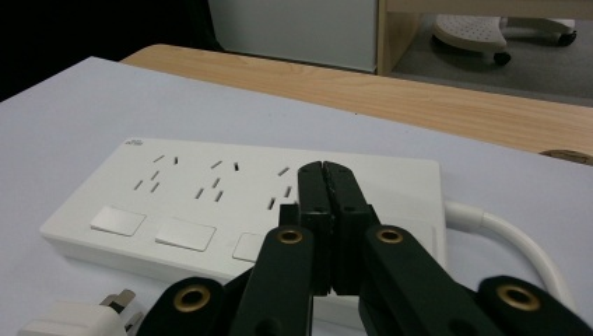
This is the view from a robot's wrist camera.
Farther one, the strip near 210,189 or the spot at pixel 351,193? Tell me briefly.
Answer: Looks like the strip near 210,189.
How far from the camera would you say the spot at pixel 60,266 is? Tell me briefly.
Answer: It's about 18.0 cm away.
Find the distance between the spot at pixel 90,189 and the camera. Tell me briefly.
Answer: Roughly 18.9 cm from the viewpoint.
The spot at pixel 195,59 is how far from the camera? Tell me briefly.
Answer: Depth: 42.3 cm.
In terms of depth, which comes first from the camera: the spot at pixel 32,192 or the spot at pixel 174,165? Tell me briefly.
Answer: It looks like the spot at pixel 174,165 is nearer.
